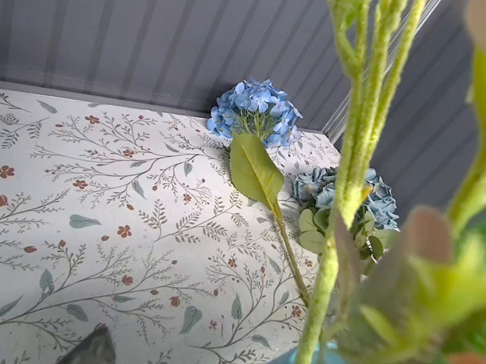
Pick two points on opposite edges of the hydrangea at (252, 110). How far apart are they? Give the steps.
Real size ≈ 15.6 cm
Opposite edges: (217, 103), (297, 119)
Apparent size = sqrt((297 - 217)^2 + (119 - 103)^2) = 82 px
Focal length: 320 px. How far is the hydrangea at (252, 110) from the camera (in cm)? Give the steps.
Depth = focal length * real size / apparent size = 320 * 15.6 / 82 = 60.9 cm
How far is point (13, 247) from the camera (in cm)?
31.6
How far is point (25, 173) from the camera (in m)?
0.37
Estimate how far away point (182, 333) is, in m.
0.34
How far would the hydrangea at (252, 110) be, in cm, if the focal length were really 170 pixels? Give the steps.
Depth = focal length * real size / apparent size = 170 * 15.6 / 82 = 32.3 cm
